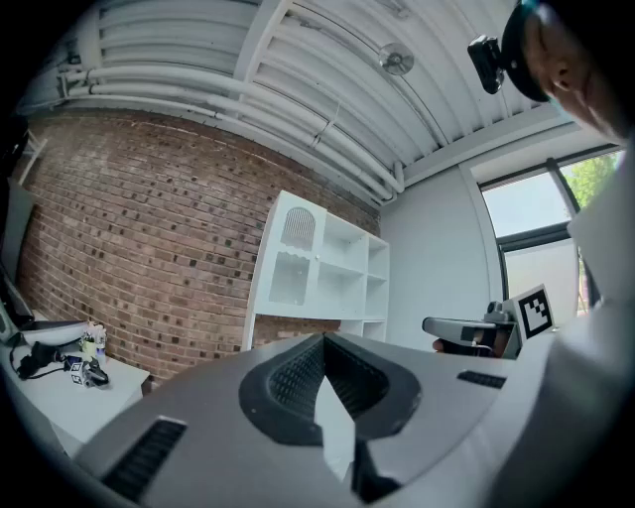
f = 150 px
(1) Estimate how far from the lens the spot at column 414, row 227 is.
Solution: Looks like 54.6 inches.
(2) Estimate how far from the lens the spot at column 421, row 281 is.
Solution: Looks like 47.7 inches.
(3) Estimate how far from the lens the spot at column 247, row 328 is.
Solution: Looks like 26.3 inches.
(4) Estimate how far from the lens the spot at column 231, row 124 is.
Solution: Looks like 35.7 inches.
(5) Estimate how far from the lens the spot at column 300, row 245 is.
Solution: Looks like 30.5 inches.
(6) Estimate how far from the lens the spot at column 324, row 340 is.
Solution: Looks like 3.9 inches.
